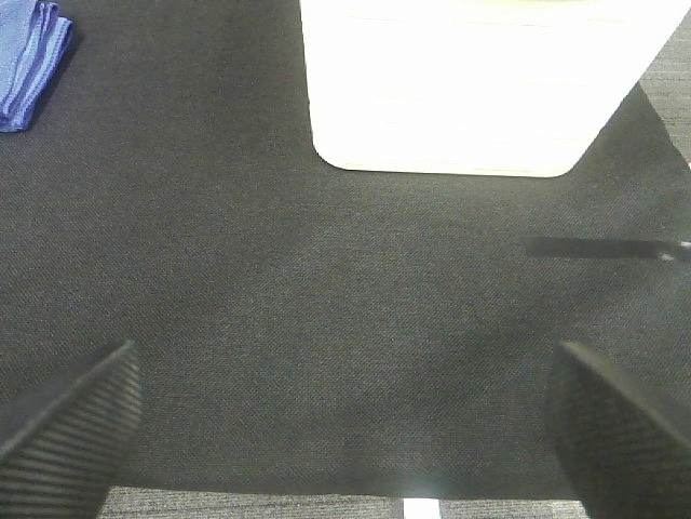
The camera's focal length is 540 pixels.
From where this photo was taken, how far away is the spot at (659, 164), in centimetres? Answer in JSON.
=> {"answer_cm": 45.4}
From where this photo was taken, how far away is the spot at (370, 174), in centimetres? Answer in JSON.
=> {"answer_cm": 43.2}
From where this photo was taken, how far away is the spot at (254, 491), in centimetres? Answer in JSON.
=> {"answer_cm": 29.9}
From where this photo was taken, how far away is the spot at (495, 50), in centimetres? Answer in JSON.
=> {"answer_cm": 33.4}
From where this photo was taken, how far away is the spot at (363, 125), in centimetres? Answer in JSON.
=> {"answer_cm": 39.1}
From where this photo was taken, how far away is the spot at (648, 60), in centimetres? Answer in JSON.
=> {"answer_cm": 33.8}
